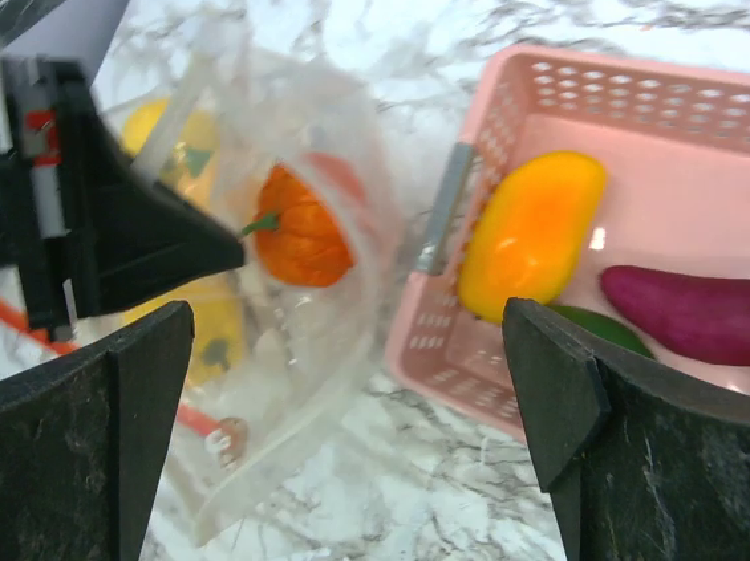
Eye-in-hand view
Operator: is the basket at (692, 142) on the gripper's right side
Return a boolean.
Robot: true
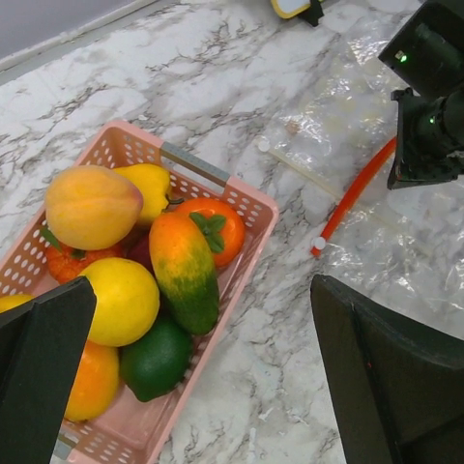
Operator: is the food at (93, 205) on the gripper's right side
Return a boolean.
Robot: false
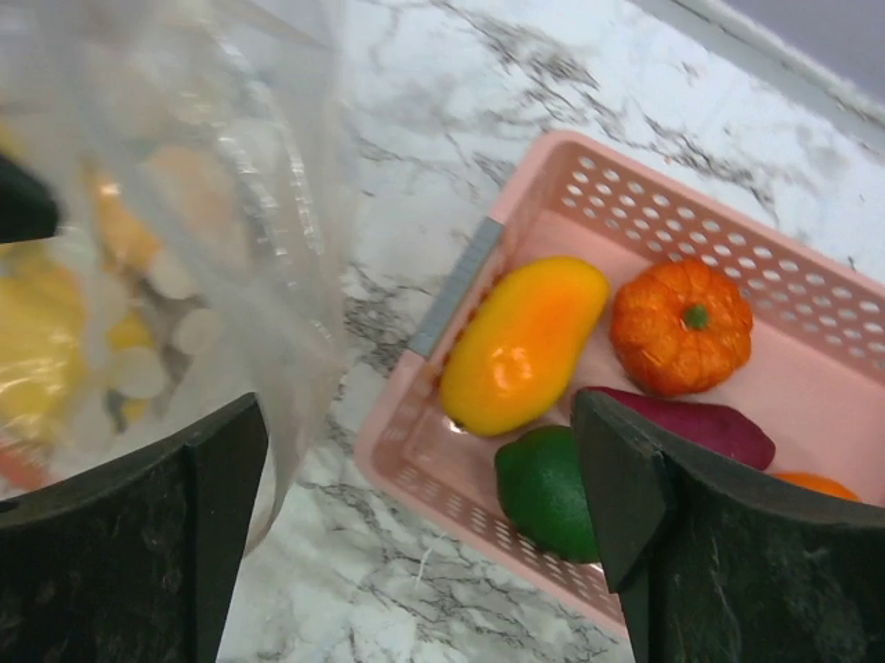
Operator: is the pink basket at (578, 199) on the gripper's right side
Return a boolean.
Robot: true
